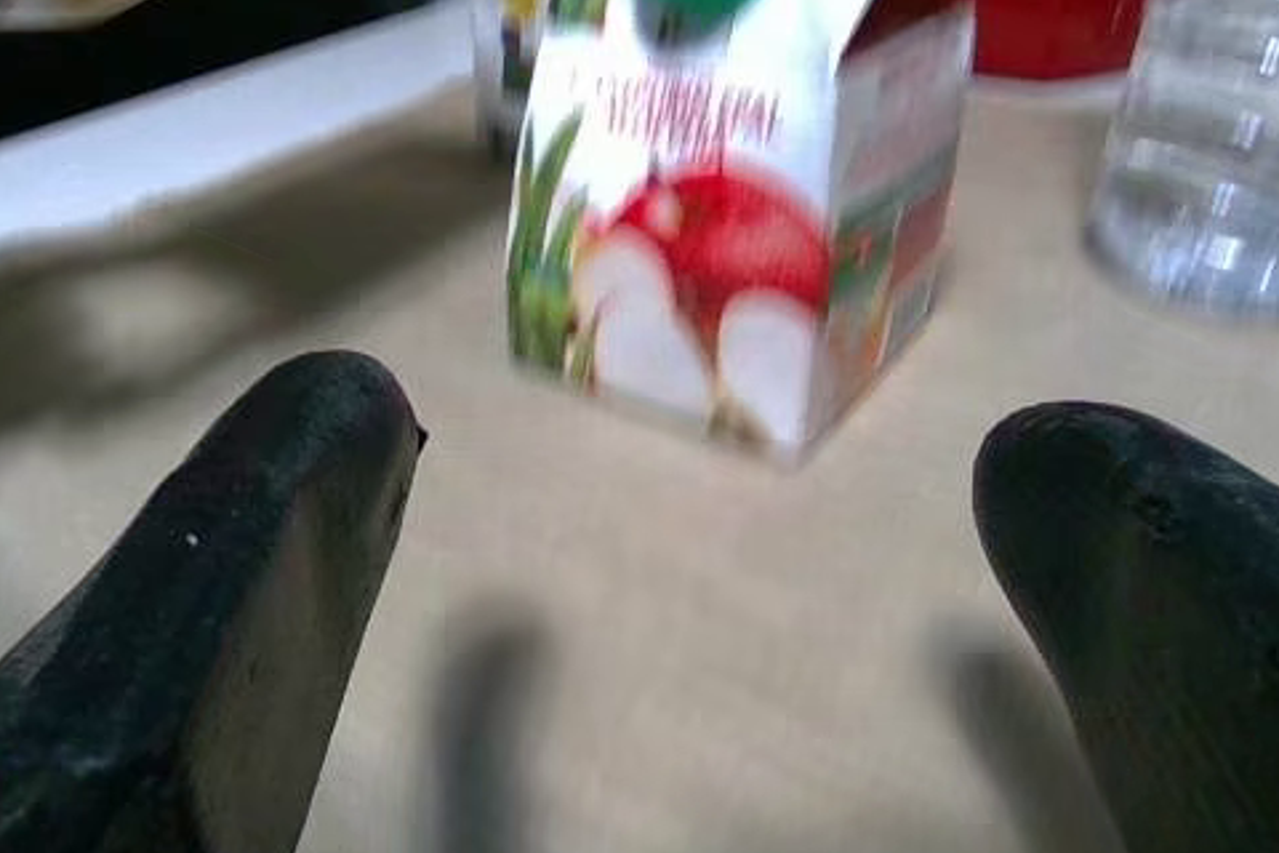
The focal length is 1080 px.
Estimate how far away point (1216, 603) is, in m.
0.069
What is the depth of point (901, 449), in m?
0.195
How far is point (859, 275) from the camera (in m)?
0.187
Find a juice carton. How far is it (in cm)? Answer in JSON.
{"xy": [734, 89], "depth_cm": 17.5}
